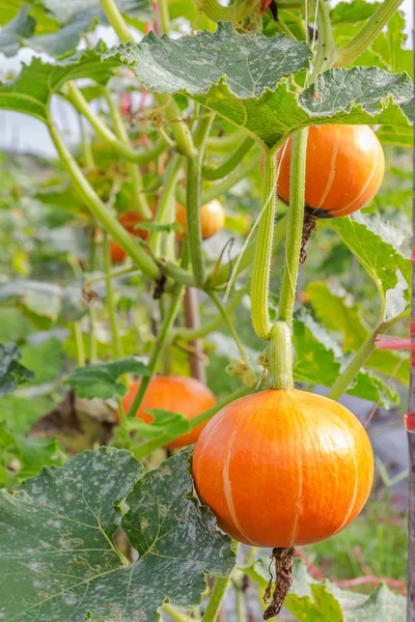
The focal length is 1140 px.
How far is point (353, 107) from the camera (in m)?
0.93
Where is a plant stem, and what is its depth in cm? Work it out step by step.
Location: (293, 226)
Opposite edges: (288, 326), (301, 131)
Size in the image = √((301 − 288)² + (326 − 131)²) = 195 px
Actual size ≈ 17.4 cm
Depth = focal length × actual size / size in the image = 1140 × 17.4 / 195 = 101.7 cm
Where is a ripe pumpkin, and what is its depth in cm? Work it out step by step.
Location: (282, 468)
Opposite edges: (193, 470), (371, 465)
Size in the image = √((371 − 193)² + (470 − 465)²) = 178 px
Actual size ≈ 15.2 cm
Depth = focal length × actual size / size in the image = 1140 × 15.2 / 178 = 97.3 cm
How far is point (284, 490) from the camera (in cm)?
95.7
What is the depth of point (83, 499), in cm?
110.7
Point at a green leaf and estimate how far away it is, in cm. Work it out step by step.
Location: (271, 92)
Opposite edges: (105, 53), (410, 109)
Size in the image = √((410 − 105)² + (109 − 53)²) = 310 px
Actual size ≈ 26.4 cm
Depth = focal length × actual size / size in the image = 1140 × 26.4 / 310 = 97.1 cm
